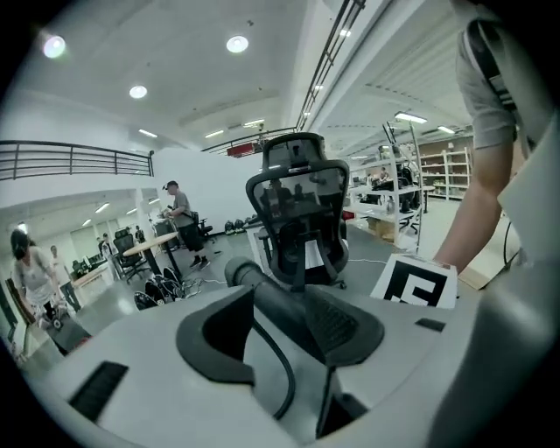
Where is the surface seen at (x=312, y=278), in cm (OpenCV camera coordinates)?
(18.8, 32.4, 69.8)

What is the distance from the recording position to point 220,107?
484.0cm

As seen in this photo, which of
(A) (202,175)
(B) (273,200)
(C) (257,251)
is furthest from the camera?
(A) (202,175)

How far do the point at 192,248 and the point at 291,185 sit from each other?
2.426 m

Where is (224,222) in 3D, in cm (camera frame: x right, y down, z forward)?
(-186.4, 4.8, 428.7)

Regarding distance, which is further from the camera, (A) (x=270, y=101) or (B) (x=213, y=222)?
(A) (x=270, y=101)

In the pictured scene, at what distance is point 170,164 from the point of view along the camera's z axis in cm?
370.2

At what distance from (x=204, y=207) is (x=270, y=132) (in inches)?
175.91

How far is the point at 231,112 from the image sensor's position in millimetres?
5519

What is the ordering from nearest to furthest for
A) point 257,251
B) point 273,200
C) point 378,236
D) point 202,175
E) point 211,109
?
point 273,200
point 257,251
point 378,236
point 202,175
point 211,109

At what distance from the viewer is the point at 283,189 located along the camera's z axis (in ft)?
2.012

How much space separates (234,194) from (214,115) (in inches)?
199.32

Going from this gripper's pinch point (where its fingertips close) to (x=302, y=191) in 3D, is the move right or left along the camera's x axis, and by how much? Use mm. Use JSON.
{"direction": "right", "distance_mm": 102}

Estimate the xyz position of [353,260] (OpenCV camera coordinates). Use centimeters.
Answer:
(92.0, 48.9, 149.3)

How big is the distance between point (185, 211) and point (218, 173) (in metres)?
2.449

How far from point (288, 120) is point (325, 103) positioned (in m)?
5.447

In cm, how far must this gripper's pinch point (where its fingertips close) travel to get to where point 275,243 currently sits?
64.0

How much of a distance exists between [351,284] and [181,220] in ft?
8.841

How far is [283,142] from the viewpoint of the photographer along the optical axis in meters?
0.559

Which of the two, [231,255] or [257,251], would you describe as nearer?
[257,251]

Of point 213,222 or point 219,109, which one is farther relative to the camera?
point 219,109

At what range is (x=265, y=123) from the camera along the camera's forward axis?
7.236m

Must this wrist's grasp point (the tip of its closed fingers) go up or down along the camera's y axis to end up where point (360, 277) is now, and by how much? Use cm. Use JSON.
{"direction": "down", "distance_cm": 52.9}

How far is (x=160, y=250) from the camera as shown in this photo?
12.461ft

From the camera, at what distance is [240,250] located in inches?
105.22

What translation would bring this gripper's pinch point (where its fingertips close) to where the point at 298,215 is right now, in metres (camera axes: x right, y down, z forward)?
(0.093, -0.083, 0.572)

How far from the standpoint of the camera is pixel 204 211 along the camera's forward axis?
4118 millimetres
